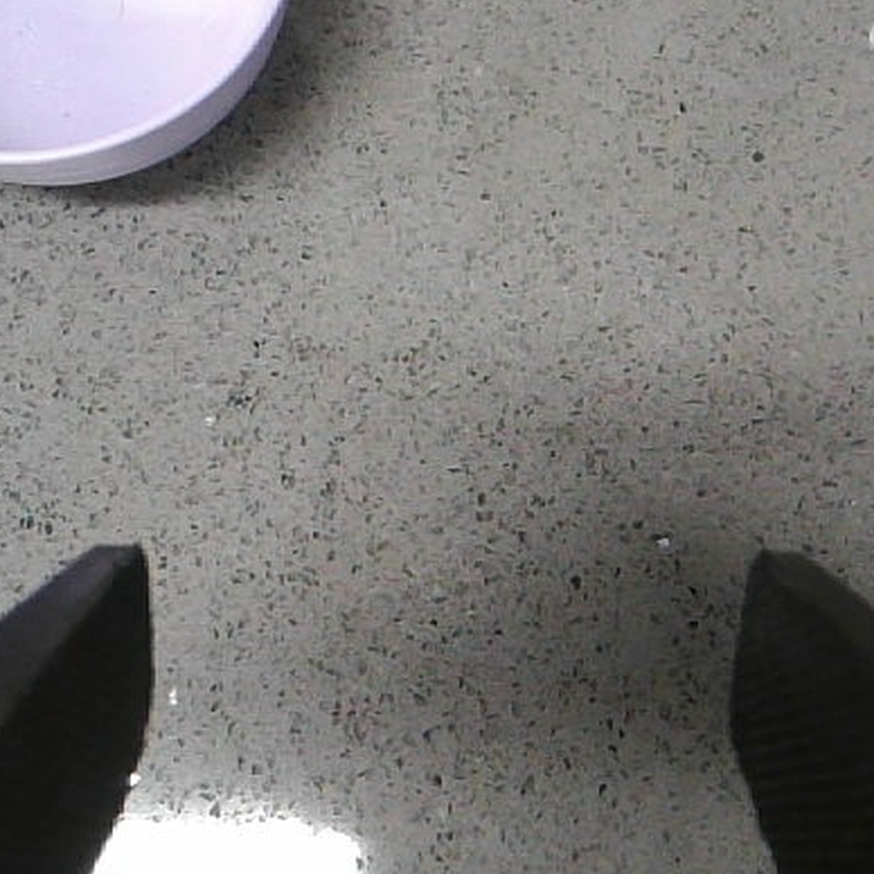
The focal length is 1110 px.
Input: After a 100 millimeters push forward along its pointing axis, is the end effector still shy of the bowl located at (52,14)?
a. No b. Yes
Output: b.
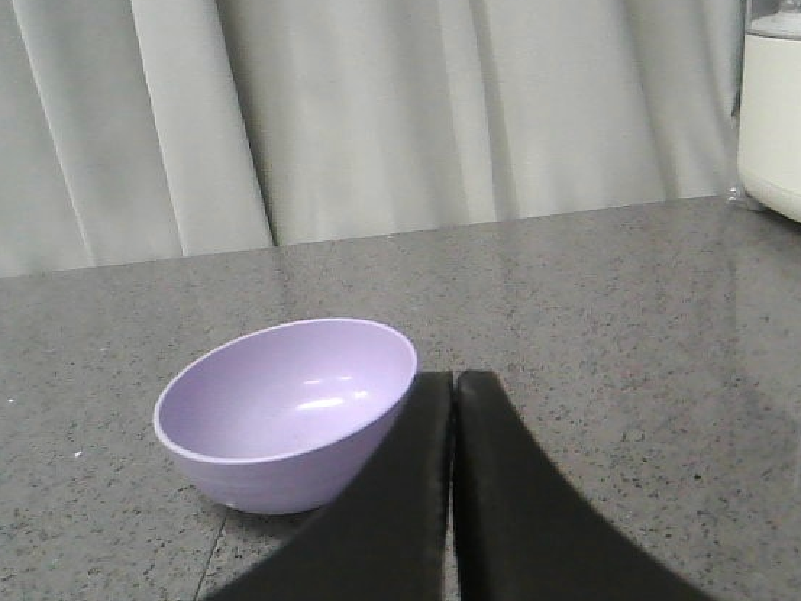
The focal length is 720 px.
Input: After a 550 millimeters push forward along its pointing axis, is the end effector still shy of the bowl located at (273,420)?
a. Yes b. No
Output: b.
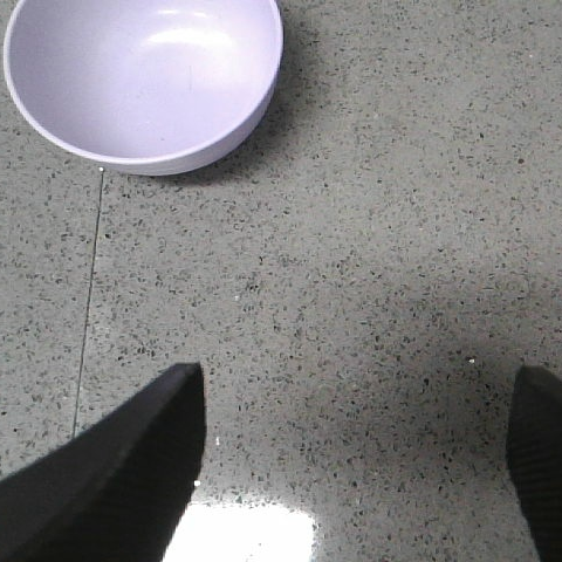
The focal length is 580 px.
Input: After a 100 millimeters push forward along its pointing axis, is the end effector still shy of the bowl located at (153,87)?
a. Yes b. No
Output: a.
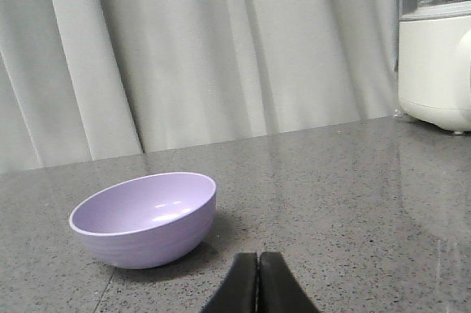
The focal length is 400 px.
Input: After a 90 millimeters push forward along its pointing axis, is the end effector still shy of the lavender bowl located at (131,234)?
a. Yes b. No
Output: a.
